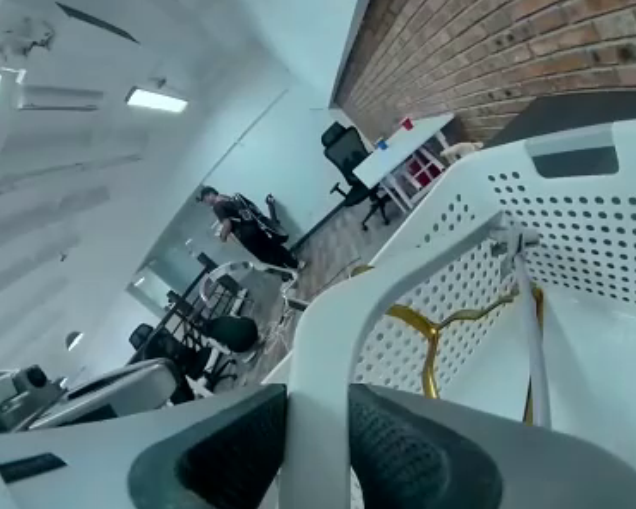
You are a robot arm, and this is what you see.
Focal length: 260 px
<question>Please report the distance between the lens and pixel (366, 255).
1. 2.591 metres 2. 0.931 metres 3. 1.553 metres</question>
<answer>1</answer>
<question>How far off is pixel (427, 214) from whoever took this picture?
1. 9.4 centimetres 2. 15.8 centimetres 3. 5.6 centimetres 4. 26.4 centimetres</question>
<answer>4</answer>
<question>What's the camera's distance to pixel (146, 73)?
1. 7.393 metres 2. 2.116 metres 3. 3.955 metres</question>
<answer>2</answer>
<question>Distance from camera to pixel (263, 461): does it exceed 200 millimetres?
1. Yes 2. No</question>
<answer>2</answer>
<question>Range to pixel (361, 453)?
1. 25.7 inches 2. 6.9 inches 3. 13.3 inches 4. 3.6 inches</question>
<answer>4</answer>
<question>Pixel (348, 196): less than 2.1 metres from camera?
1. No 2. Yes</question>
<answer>1</answer>
